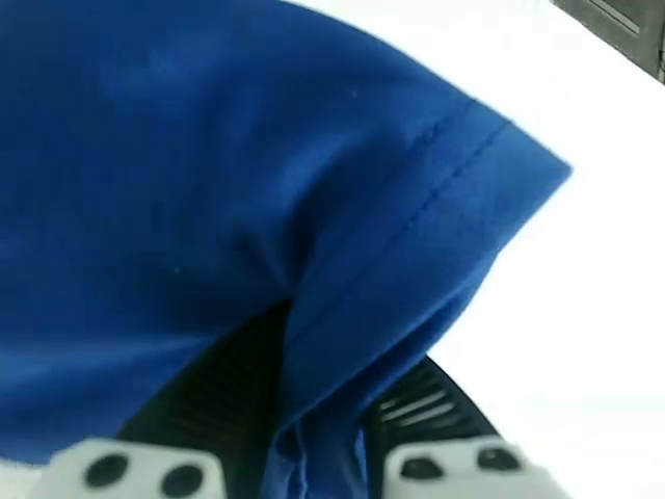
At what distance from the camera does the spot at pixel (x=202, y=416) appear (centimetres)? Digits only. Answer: 8.9
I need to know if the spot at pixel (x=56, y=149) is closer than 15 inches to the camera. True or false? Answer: true
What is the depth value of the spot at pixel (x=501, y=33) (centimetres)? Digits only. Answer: 27.3
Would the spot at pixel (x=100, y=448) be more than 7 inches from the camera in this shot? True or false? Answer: false
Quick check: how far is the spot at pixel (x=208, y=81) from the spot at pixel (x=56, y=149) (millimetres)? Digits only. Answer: 60
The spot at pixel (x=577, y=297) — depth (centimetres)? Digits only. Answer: 29.0
